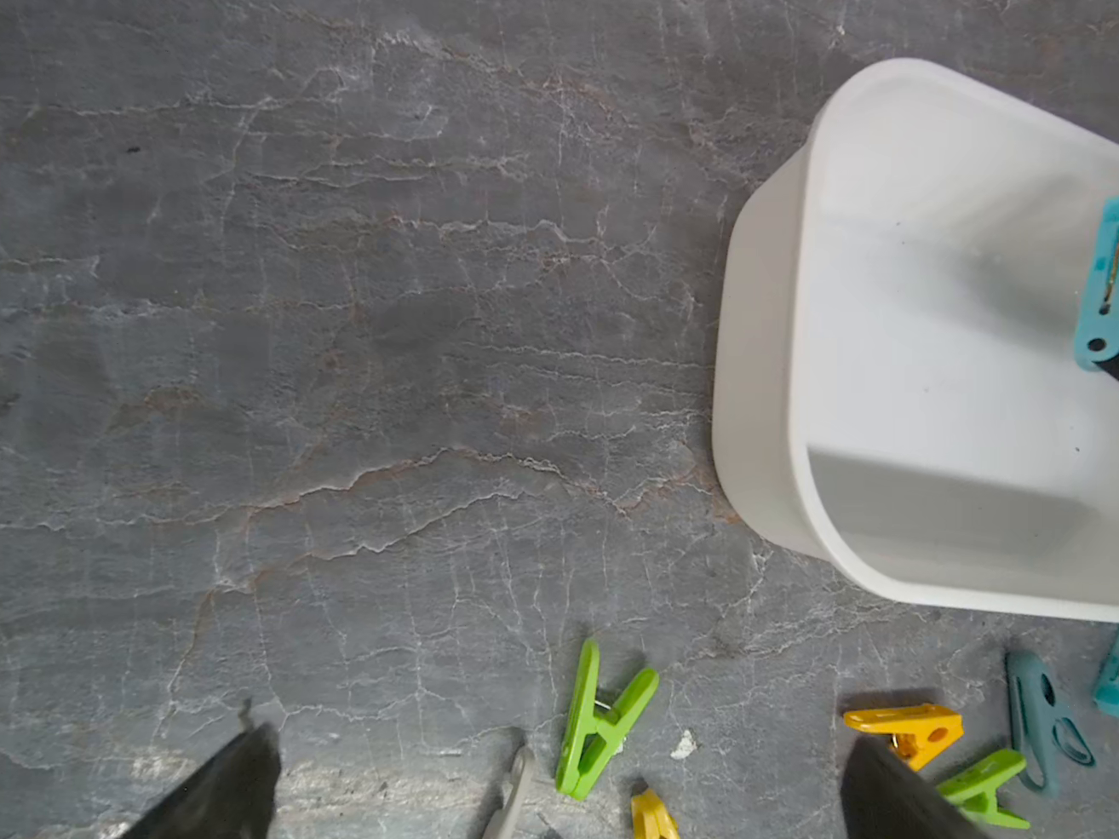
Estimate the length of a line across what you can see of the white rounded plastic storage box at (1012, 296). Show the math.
True size ≈ 16.3 cm
Opposite edges: (983, 609), (1030, 106)
Size in pixels = √((1030 − 983)² + (609 − 106)²) = 505 px
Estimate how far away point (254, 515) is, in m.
0.178
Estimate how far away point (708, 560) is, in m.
0.225
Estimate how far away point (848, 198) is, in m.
0.241
